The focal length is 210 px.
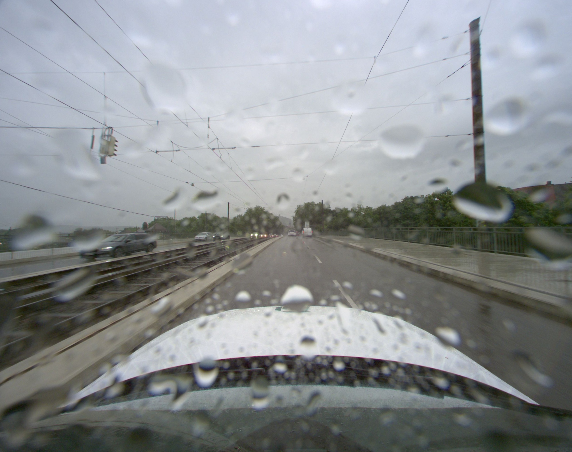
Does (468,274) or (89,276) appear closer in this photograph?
(468,274)

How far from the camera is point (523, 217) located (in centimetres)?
2767

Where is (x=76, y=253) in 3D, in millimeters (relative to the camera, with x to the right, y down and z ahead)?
(-15722, 2103, 15733)

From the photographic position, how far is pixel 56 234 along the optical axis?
60.5ft

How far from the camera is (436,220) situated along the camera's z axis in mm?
47860

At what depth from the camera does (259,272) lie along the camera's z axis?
731 centimetres

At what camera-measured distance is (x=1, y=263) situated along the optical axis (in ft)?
38.3

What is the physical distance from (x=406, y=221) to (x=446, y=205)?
10599 mm

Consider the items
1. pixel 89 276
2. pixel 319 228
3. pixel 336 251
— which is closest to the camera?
pixel 89 276

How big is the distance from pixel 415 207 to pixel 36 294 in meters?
67.8

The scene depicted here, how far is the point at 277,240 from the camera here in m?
26.9

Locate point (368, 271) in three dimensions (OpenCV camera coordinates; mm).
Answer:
(2716, 1579, 7394)

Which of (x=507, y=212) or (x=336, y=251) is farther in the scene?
(x=507, y=212)

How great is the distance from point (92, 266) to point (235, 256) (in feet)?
18.9

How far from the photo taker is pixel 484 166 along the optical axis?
10.5m

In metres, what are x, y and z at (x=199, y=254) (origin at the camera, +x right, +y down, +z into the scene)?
(-5.32, 1.71, 12.57)

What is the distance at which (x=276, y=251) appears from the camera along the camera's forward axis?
13991 mm

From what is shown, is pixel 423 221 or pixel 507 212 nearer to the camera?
pixel 507 212

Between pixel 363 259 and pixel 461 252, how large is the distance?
502 cm

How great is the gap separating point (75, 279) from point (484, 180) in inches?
664

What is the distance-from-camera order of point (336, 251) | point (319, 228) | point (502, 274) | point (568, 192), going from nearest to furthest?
point (502, 274)
point (336, 251)
point (568, 192)
point (319, 228)

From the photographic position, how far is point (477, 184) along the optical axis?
35.1 ft

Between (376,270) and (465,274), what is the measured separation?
96.9 inches
